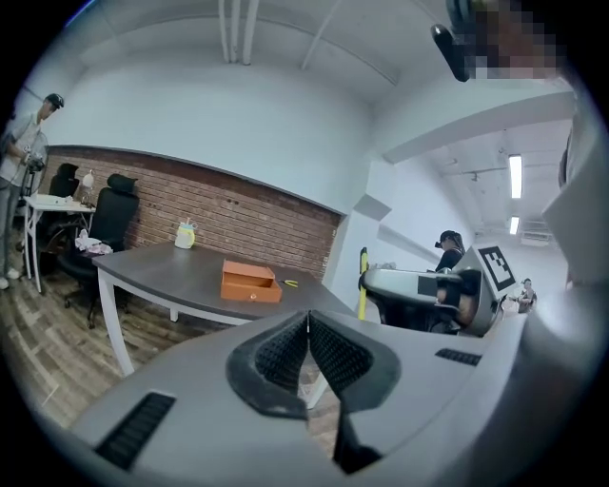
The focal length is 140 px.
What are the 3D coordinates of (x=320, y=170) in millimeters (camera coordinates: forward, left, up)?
(1318, -150, 697)

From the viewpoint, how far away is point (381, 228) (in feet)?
5.652

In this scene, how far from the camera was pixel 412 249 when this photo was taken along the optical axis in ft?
6.799

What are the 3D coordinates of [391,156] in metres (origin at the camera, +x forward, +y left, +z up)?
(1.272, -0.931, 0.919)

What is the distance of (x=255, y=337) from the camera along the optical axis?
0.068 meters

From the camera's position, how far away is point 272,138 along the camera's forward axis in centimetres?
114.1

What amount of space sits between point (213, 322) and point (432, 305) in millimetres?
1659

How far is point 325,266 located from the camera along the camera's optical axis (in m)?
1.574

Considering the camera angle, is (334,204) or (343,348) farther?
(334,204)

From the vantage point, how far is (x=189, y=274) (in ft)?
1.768

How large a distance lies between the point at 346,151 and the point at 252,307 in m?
1.664

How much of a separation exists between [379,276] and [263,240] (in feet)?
4.218

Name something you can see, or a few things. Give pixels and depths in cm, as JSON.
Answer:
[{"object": "box", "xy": [250, 282], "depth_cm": 63.5}, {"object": "knife", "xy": [363, 306], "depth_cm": 14.5}, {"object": "cup", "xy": [186, 233], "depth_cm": 81.5}]

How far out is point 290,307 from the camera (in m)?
0.572

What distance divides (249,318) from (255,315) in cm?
2.2

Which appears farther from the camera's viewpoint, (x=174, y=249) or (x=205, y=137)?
(x=205, y=137)

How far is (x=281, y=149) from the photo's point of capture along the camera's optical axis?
1.180 meters

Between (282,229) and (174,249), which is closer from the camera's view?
(174,249)
